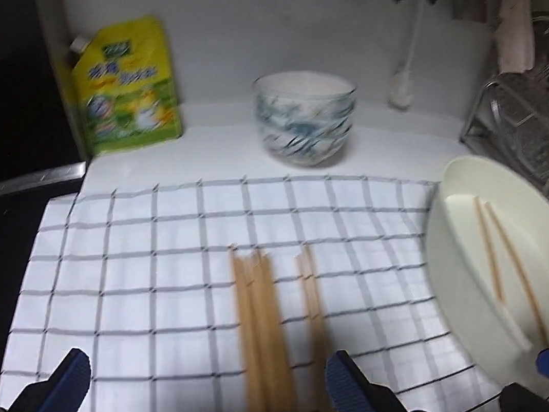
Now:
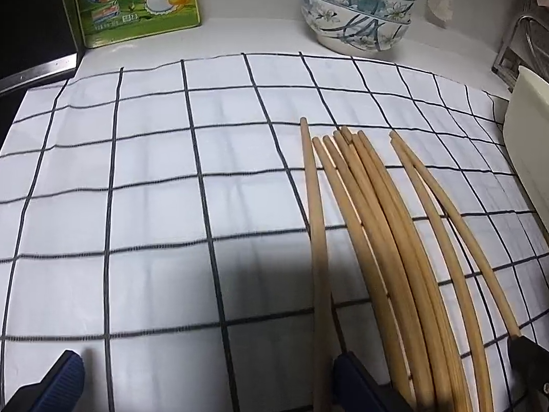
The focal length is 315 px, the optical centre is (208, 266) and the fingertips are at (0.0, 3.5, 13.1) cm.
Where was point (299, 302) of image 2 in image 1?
[198, 374]
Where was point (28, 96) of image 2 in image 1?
[49, 207]
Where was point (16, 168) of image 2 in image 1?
[43, 269]
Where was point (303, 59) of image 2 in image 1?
[244, 185]
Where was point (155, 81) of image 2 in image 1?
[135, 208]
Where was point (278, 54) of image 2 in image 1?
[226, 181]
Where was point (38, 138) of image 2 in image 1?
[57, 248]
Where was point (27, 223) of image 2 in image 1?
[52, 311]
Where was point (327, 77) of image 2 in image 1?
[261, 201]
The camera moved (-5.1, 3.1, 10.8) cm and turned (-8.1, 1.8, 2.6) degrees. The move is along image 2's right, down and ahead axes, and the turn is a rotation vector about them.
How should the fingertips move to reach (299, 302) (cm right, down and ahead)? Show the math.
Match in image 1: (198, 374)
Lens distortion: small
With the camera's turn undone = (198, 374) rotated by (8.1, -1.8, -2.6) degrees = (192, 327)
Shift in x = 192 - 299 = -107 px
Pixels from centre = 192 - 208 = -16 px
Depth = (focal length * move right - pixels from centre * move ahead) / shift = (315 * (-5.1) - (-16) * 10.8) / (-107) = (-1606.5 - (-172.8)) / (-107) = -1433.7 / (-107) = 13.4 cm
Right of the camera: about 4.1 cm
Down from the camera: about 1.6 cm
From the fingertips = (right, down, depth) - fingertips = (4.1, 1.6, 13.4) - (0.0, 3.5, 13.1) = (4.1, -1.9, 0.3) cm
Would the fingertips close on that exact spot? maybe
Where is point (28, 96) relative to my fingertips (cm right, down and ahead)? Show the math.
Match in image 1: (49, 207)
Lens distortion: too large to triangulate
Estimated depth: about 18.8 cm
Right of the camera: about -13.9 cm
Down from the camera: about -13.2 cm
From the fingertips = (right, down, depth) - fingertips = (-13.9, -13.2, 18.8) - (0.0, 3.5, 13.1) = (-13.9, -16.7, 5.7) cm
Would the fingertips close on that exact spot? no
